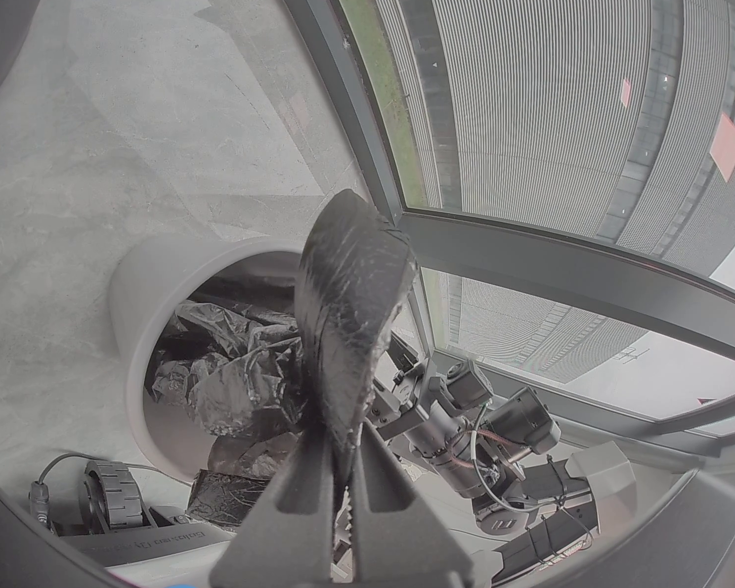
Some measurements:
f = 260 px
<question>please estimate depth for point [211, 157]
Round it.</question>
<answer>around 12 inches</answer>
<question>Relative to the camera, is point [502, 97] nearer than point [221, 139]?</question>
<answer>no</answer>
<question>Quick check: how far is point [502, 97] from point [527, 236]? Round it.</question>
<answer>around 15 inches</answer>
<question>Could you check which is nearer to the camera, point [394, 74] or point [527, 236]?</question>
<answer>point [394, 74]</answer>
<question>Does point [338, 81] appear deeper in the image than point [539, 186]?</question>
<answer>no</answer>
<question>How much is the distance from point [539, 186] to point [394, 74]? Round it.</question>
<answer>around 16 inches</answer>
<question>What's the spatial distance between point [221, 139] and point [338, 81]? Round it.</question>
<answer>around 11 inches</answer>
